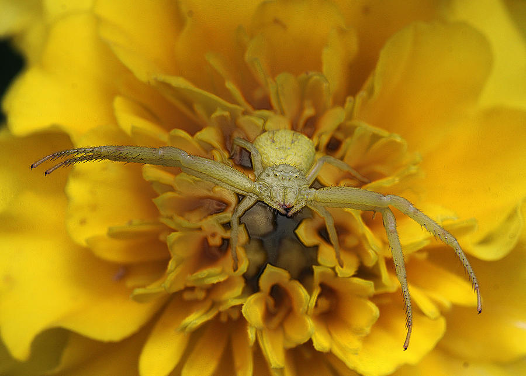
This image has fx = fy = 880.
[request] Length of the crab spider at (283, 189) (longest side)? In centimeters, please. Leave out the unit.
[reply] 2.2
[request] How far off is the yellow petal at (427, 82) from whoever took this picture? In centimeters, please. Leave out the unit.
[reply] 4.3
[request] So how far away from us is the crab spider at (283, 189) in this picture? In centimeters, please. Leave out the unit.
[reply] 4.8
